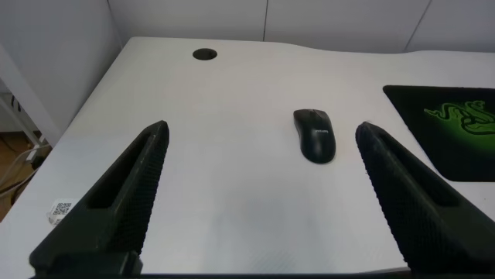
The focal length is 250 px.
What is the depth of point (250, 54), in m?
0.612
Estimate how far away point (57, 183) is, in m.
0.336
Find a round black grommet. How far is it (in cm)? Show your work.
Pixel: (204, 53)
Opposite edges: (192, 54), (216, 54)
Span in the image = 216 - 192 = 24 px
Real span: about 5.7 cm
Distance = focal length * real span / span in the image = 250 * 5.7 / 24 = 59.4 cm
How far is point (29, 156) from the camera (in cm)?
121.1
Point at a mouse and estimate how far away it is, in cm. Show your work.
Pixel: (314, 135)
Opposite edges: (300, 139), (332, 131)
Span in the image = sqrt((332 - 300)^2 + (139 - 131)^2) = 33 px
Real span: about 5.1 cm
Distance = focal length * real span / span in the image = 250 * 5.1 / 33 = 38.6 cm
